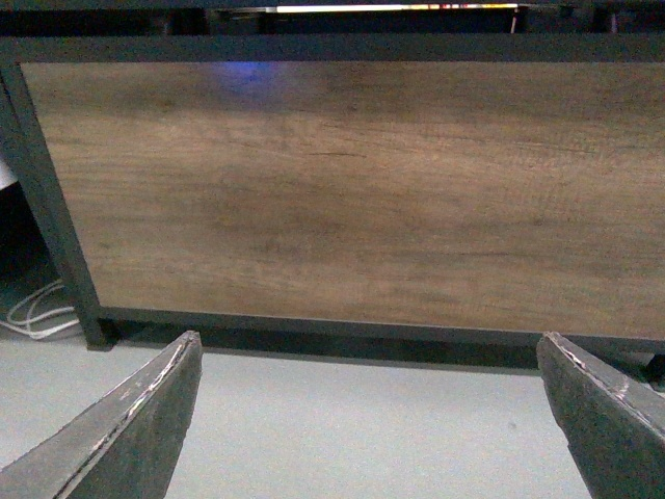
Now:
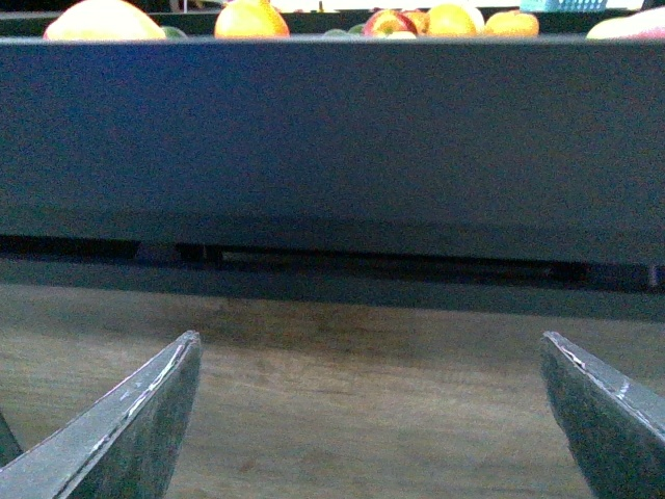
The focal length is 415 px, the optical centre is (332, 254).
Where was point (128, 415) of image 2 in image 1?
on the gripper
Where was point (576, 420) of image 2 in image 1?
on the gripper
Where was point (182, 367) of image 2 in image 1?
on the gripper
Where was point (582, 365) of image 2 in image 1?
on the gripper
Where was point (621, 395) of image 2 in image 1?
on the gripper
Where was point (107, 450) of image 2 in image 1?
on the gripper
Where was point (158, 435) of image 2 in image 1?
on the gripper
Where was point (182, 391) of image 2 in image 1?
on the gripper
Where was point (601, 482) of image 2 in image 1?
on the gripper
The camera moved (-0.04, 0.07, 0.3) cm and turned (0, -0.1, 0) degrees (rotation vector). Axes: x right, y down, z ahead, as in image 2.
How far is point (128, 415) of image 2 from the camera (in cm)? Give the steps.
In image 1: it moves with the camera, so can't triangulate
Depth by eye ≈ 7.0 cm
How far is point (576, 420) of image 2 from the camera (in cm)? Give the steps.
In image 1: it moves with the camera, so can't triangulate
Depth by eye ≈ 8.7 cm
